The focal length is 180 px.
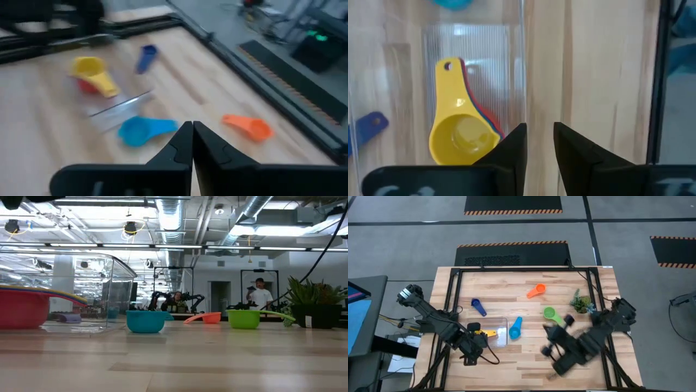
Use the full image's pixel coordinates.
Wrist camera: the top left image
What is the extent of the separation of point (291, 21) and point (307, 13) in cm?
36.0

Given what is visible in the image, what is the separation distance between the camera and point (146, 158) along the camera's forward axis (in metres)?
0.396

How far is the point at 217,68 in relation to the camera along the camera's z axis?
65.5cm

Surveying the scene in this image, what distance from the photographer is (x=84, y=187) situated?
0.114 feet

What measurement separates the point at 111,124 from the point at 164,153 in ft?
1.304

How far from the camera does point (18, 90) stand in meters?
0.439

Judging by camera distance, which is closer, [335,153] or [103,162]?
[103,162]

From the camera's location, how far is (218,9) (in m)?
3.130

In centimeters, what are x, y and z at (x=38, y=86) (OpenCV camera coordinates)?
(-36.2, -3.4, 45.6)

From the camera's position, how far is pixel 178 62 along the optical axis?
63.2 cm

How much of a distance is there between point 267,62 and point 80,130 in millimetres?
2528

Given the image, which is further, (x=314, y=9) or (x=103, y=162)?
(x=314, y=9)

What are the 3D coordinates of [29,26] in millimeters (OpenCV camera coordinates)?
(-484, -239, 574)

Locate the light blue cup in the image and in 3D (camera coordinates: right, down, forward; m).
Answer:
[142,131], at (-0.079, 0.074, 0.412)

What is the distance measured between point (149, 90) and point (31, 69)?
0.330 meters

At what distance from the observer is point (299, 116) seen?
563 millimetres

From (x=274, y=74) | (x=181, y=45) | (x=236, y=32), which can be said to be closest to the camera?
(x=181, y=45)

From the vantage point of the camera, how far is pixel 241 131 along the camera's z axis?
499 millimetres
